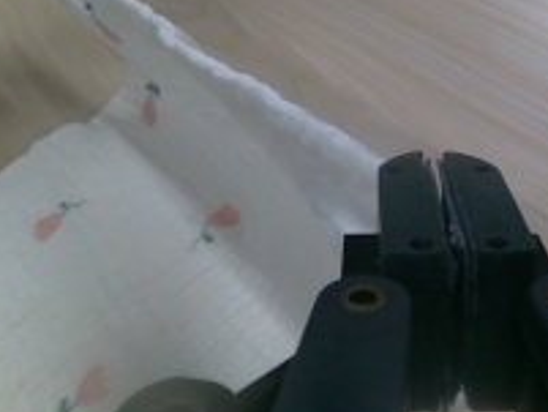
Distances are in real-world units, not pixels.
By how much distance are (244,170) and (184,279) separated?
5.8cm

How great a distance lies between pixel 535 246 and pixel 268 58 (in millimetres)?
286

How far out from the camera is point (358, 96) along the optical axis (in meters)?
0.298

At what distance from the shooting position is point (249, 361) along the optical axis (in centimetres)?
22.7

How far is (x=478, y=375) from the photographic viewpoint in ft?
0.257

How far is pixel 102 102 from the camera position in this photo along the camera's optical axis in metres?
0.372

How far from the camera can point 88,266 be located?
287 millimetres

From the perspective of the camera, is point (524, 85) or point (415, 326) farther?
point (524, 85)

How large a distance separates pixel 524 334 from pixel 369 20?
295mm

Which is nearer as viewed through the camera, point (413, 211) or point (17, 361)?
point (413, 211)

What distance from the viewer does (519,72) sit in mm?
269

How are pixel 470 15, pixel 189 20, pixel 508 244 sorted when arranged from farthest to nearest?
pixel 189 20 > pixel 470 15 > pixel 508 244

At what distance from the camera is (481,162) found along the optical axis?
0.104 metres

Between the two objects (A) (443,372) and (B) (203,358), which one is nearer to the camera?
(A) (443,372)

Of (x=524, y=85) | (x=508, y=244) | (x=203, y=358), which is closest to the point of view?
(x=508, y=244)

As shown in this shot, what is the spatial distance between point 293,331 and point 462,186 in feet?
0.479

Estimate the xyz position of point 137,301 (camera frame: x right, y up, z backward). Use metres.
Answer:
(-0.055, -0.039, -0.264)

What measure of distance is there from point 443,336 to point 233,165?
221mm

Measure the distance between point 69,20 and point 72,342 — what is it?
0.283 metres

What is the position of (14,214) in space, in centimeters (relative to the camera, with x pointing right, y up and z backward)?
(-12.9, -0.3, -33.0)

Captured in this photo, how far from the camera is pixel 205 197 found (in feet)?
0.943

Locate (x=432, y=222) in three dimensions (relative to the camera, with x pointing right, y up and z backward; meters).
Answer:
(0.023, -0.002, -0.083)

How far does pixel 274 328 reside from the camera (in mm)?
231
